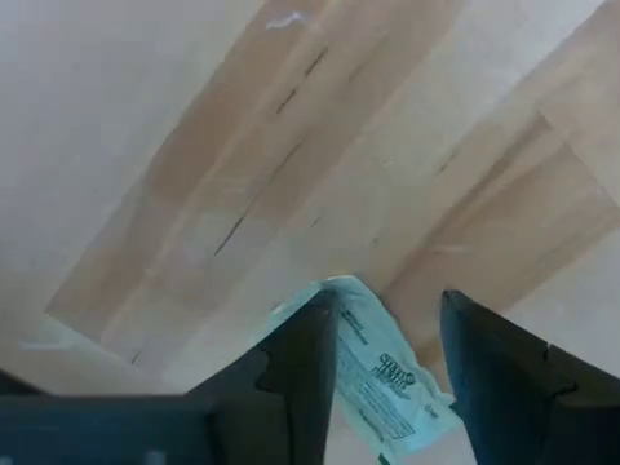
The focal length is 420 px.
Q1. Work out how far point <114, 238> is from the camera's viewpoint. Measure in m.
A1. 0.103

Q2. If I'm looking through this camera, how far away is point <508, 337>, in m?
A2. 0.073

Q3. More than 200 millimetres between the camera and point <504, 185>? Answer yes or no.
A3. no

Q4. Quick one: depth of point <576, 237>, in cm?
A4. 9.4

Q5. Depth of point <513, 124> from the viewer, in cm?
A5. 8.2

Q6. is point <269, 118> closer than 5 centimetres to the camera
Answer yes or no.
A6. no

